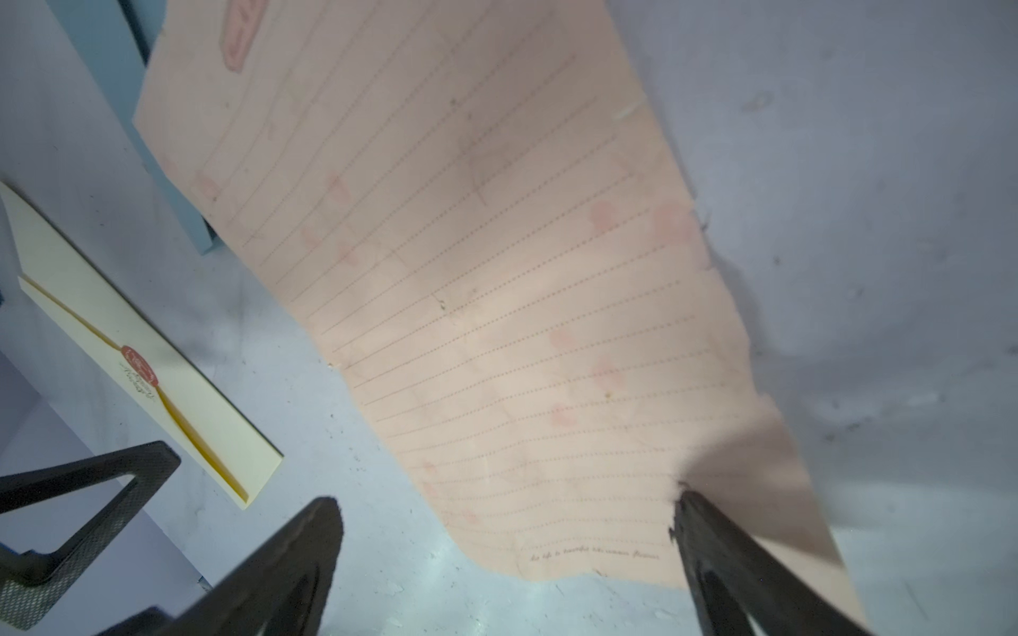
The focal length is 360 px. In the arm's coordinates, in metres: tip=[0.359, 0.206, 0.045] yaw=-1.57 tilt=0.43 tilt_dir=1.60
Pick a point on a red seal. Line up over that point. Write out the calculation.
Red seal: pixel (140, 366)
Where the gripper would land: (541, 434)
Gap right in the picture ~ -0.270 m
Gap up in the picture ~ -0.048 m, ignoring height (the point only appears above the landing spot because of the viewpoint)
Picture right, in the arm's axes = (cos(yaw), sin(yaw)) = (cos(-1.57), sin(-1.57)) = (0.001, -1.000)
Picture up, in the arm's axes = (-sin(yaw), cos(yaw)) = (1.000, 0.001)
Move = gap right * picture right + gap up * picture up = -0.270 * (0.001, -1.000) + (-0.048) * (1.000, 0.001) = (-0.048, 0.270) m
New position = tip + move = (0.359, 0.206) + (-0.048, 0.270) = (0.311, 0.476) m
Length of the move = sqrt((-0.048)**2 + 0.270**2) = 0.274 m
Lined up before the move (within 0.02 m)? 0.274 >= 0.02, so no
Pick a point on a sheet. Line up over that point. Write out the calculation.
Sheet: pixel (496, 302)
Where the gripper would land: (541, 434)
Gap right in the picture ~ -0.015 m
Gap up in the picture ~ 0.044 m
Picture right, in the arm's axes = (cos(yaw), sin(yaw)) = (cos(-1.57), sin(-1.57)) = (0.001, -1.000)
Picture up, in the arm's axes = (-sin(yaw), cos(yaw)) = (1.000, 0.001)
Move = gap right * picture right + gap up * picture up = -0.015 * (0.001, -1.000) + 0.044 * (1.000, 0.001) = (0.044, 0.015) m
New position = tip + move = (0.359, 0.206) + (0.044, 0.015) = (0.403, 0.221) m
Length of the move = sqrt(0.044**2 + 0.015**2) = 0.046 m
Lined up before the move (within 0.02 m)? 0.046 >= 0.02, so no
